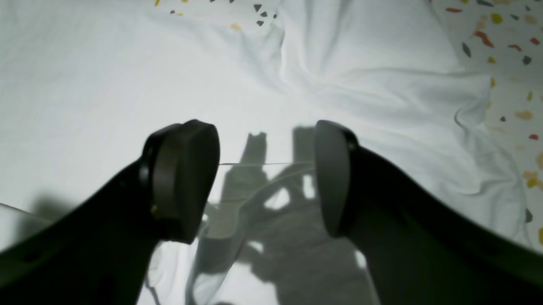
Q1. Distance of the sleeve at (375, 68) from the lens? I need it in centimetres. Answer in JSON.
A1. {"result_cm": 26.7}

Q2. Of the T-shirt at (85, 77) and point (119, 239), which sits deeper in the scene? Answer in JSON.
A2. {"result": "T-shirt at (85, 77)"}

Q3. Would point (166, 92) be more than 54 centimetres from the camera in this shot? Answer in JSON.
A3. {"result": false}

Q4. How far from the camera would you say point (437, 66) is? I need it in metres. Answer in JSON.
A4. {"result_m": 0.266}

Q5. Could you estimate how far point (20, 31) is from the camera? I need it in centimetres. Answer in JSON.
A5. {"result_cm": 26.0}

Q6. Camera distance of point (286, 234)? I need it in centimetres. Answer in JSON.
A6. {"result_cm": 22.9}

